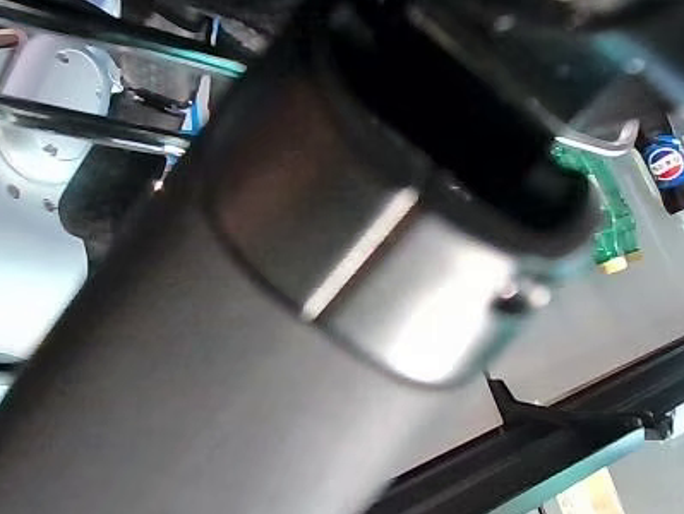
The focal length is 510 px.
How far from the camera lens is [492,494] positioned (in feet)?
1.853

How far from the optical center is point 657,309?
0.987 metres

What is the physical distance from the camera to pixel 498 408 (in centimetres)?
80.9

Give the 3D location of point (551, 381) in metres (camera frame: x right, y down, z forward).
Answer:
(0.354, 0.212, 0.878)

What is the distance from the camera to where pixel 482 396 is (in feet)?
2.653

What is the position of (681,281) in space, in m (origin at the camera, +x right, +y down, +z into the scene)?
(0.683, 0.051, 1.026)

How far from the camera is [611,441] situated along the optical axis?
598 mm

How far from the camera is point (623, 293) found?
974mm

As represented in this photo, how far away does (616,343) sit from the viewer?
3.077 feet

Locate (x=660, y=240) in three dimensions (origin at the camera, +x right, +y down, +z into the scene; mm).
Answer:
(653, -32, 1041)

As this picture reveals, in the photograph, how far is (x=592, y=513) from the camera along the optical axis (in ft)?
1.946

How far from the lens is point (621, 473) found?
856 millimetres
